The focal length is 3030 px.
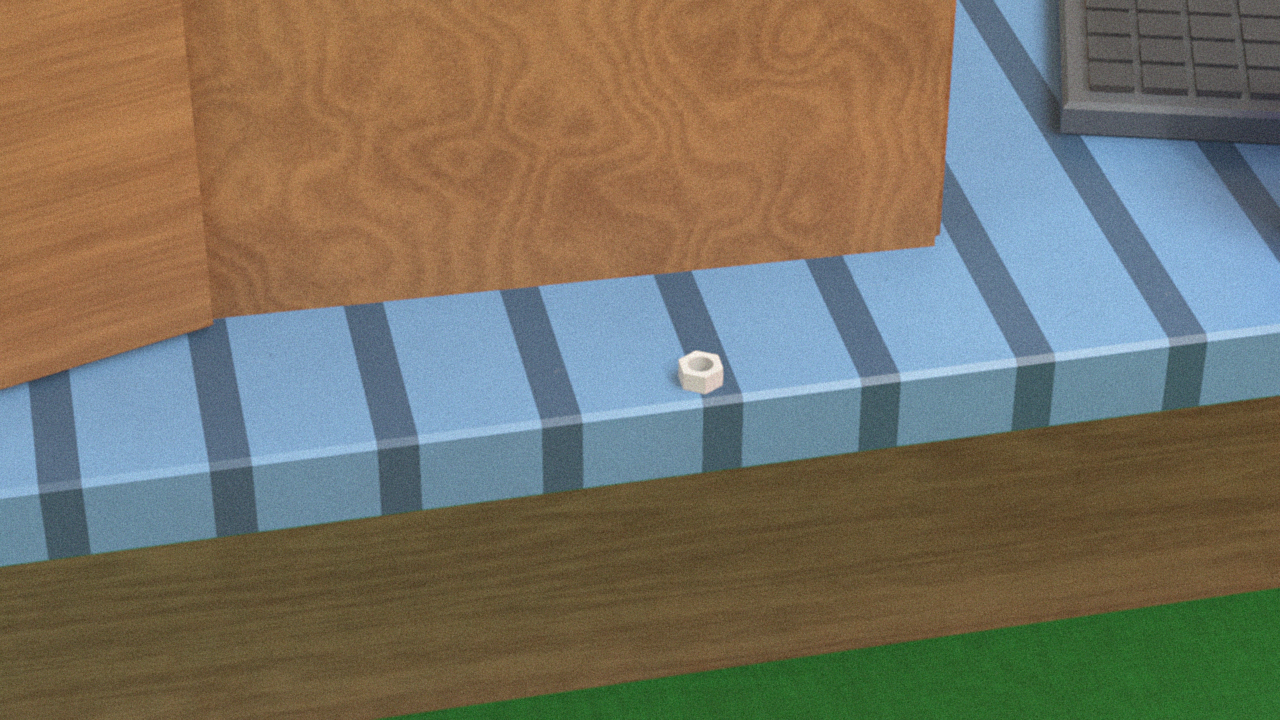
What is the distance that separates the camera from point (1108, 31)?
111.8 cm

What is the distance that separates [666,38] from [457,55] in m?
0.067

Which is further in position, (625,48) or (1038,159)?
(1038,159)

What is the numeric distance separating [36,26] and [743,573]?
4.179 feet

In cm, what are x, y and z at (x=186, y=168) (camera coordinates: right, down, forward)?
(-14.2, -6.0, 95.2)

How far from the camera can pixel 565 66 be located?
0.966m

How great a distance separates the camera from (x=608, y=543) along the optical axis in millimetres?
2080

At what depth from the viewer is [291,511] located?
95.0cm

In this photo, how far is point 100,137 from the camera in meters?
0.930

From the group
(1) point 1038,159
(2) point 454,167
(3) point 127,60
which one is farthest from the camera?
(1) point 1038,159

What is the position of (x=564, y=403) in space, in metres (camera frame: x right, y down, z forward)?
(-0.024, 0.014, 0.960)

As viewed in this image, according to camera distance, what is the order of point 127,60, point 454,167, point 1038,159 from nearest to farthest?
point 127,60
point 454,167
point 1038,159

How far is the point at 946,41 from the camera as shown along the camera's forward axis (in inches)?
38.81

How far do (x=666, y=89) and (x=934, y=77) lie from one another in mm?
89

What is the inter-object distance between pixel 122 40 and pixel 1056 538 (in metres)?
1.350

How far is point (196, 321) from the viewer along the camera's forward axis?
0.986m

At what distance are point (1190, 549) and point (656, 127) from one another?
51.06 inches

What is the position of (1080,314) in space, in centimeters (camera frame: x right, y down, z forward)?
(14.5, -1.5, 100.0)

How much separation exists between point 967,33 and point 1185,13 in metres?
0.082

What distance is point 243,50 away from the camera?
0.941 m

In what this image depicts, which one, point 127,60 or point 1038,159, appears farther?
point 1038,159

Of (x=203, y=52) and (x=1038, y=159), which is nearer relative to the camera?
(x=203, y=52)

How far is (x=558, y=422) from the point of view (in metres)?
0.954
